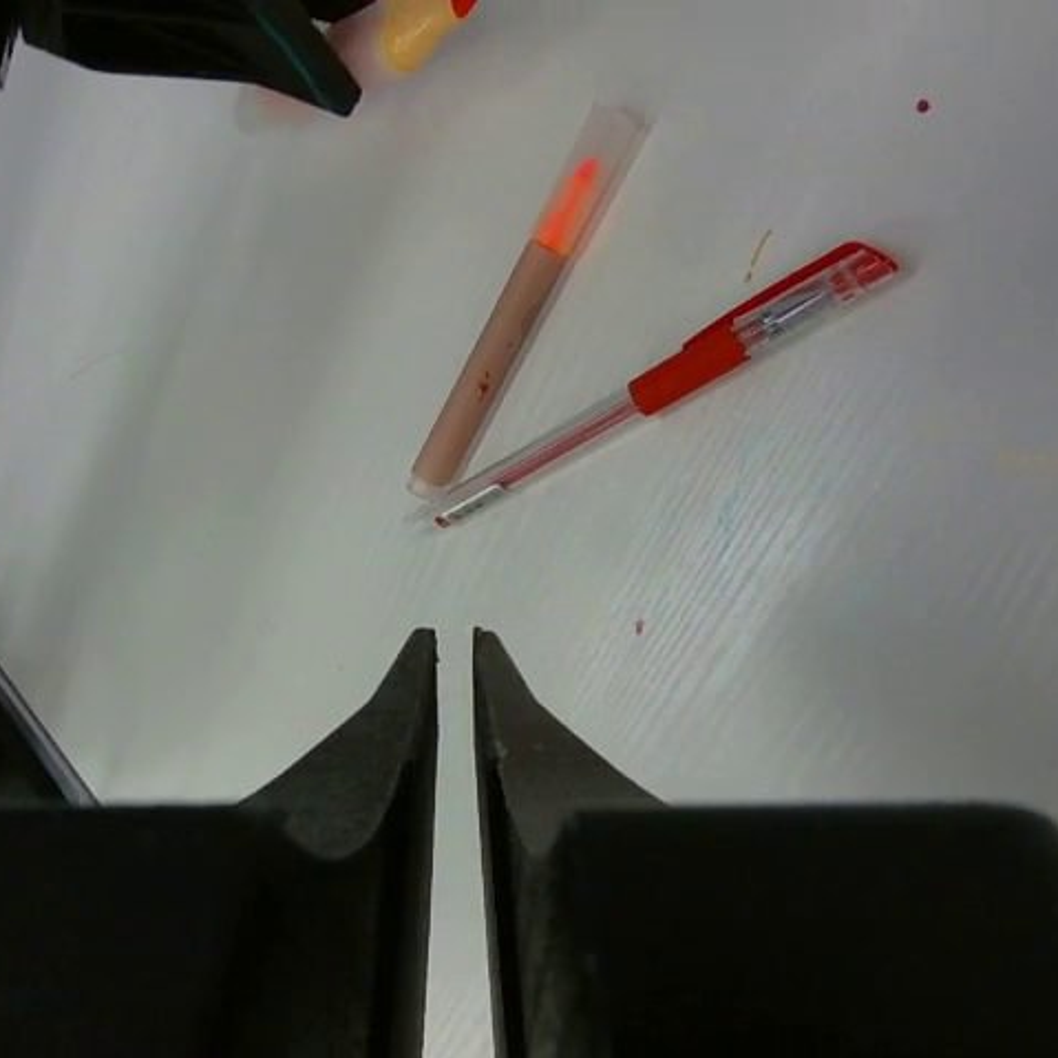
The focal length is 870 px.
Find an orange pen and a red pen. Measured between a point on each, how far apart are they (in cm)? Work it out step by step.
Orange pen: pixel (604, 153), depth ≈ 23.5 cm
Red pen: pixel (853, 270), depth ≈ 19.2 cm
Difference in the image plane ≈ 6.6 cm
Depth difference = 23.5 − 19.2 = 4.3 cm
Distance = √(difference in the image plane² + depth difference²) = √(6.6² + 4.3²) = 7.9 cm
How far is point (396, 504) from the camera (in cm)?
27.6
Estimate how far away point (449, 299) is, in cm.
26.5
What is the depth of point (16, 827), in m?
0.034
